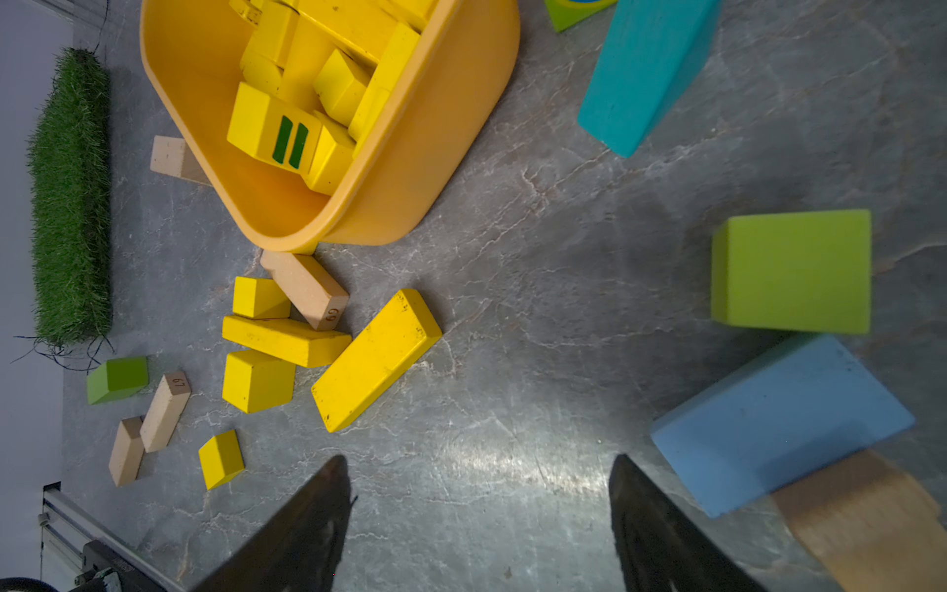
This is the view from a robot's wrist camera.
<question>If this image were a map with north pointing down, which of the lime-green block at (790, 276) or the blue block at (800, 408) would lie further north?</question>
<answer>the blue block</answer>
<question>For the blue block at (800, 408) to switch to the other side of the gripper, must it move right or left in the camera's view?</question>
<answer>left</answer>
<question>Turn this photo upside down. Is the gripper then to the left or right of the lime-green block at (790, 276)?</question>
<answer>right</answer>
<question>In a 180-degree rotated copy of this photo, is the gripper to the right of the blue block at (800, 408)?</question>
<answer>yes</answer>
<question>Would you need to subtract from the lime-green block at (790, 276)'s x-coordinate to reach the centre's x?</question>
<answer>yes</answer>
